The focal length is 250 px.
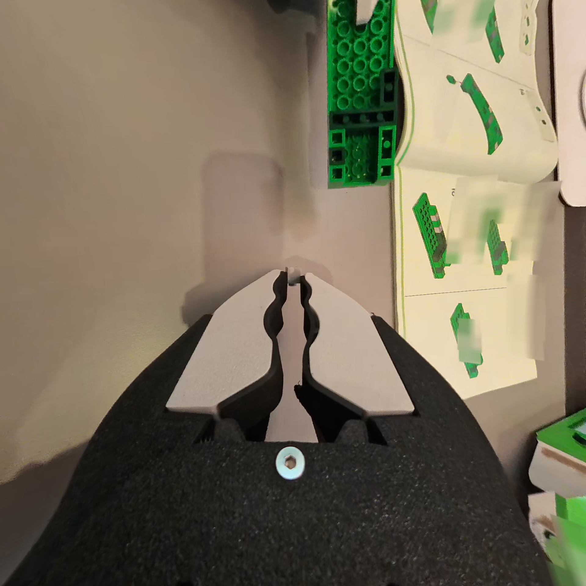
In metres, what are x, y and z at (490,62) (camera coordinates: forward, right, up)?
(0.220, 0.177, 0.206)

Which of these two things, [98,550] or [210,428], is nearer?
[98,550]

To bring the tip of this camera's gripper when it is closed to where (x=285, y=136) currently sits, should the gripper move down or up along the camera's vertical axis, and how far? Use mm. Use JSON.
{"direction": "up", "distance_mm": 93}

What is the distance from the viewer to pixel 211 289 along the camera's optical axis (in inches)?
5.81

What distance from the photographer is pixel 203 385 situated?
0.226ft

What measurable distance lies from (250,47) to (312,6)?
0.057m

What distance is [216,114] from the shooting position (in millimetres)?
146

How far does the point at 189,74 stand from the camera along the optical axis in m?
0.140

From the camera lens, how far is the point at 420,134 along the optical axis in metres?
0.179

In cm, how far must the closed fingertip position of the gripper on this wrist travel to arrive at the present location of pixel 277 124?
10.1

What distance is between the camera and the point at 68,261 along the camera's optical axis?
12.3cm

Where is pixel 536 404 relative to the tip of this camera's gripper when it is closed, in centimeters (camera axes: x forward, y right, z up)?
(12.0, 26.1, -12.9)

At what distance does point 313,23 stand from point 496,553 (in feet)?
0.838

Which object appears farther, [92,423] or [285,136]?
[285,136]

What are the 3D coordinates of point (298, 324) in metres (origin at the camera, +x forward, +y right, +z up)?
(0.167, 0.003, -0.022)

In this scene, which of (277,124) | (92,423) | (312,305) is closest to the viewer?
(312,305)

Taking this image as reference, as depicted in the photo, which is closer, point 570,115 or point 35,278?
point 35,278

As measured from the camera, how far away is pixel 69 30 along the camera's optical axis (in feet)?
0.396

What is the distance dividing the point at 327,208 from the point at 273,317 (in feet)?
0.348

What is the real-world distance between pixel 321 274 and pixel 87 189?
139 millimetres

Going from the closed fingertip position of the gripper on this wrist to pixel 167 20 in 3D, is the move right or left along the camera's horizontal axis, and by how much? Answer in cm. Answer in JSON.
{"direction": "left", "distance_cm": 6.9}

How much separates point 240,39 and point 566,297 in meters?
0.398

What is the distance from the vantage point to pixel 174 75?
13.7 centimetres

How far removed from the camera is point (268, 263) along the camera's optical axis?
0.159m

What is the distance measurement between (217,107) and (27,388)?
18.0cm

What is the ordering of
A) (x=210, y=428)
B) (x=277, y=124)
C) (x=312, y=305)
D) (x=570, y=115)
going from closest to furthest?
(x=210, y=428), (x=312, y=305), (x=277, y=124), (x=570, y=115)

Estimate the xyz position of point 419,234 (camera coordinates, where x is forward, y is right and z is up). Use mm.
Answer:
(198, 102, 47)
